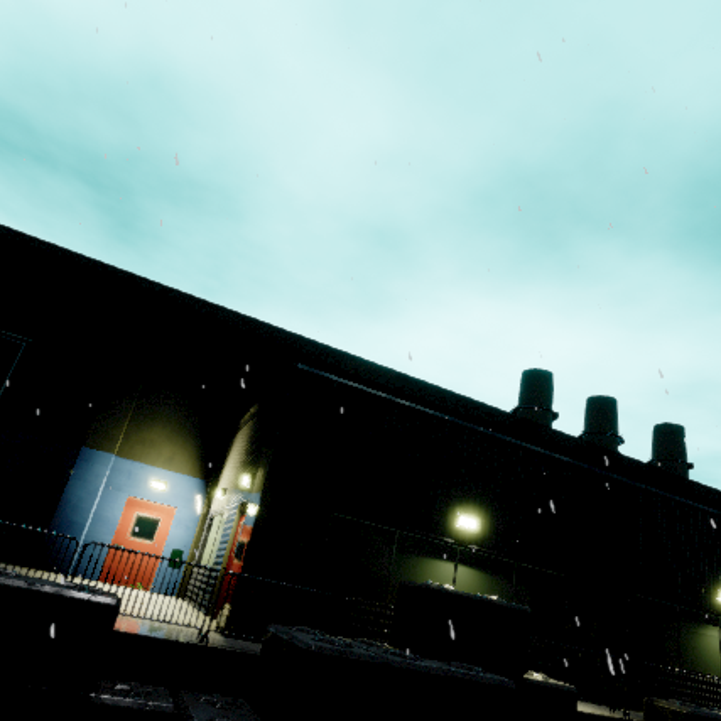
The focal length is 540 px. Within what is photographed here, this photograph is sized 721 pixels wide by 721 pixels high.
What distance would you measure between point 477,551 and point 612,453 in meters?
15.0

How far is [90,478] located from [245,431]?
4907mm

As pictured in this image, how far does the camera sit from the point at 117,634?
7048 mm

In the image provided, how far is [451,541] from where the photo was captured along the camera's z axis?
11330 mm

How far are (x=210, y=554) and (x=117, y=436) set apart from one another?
15.9 ft

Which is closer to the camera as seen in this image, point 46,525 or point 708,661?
point 708,661

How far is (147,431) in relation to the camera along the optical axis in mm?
17114

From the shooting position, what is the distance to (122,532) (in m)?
16.0

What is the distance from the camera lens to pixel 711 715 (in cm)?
934

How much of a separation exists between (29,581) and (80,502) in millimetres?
10510

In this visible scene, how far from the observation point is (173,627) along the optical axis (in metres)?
8.64

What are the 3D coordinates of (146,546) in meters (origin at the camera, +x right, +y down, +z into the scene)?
(-6.51, 5.76, 16.16)

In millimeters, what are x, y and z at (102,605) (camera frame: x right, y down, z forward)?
(-3042, 2929, 6245)

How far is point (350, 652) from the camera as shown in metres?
6.29

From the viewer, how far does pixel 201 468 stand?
17.4m

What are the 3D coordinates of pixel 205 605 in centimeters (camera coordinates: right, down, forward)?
(-363, 580, 1238)

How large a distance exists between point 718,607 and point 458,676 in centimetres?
1095

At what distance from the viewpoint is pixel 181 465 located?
1719 cm

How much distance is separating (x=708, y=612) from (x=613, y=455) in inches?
421
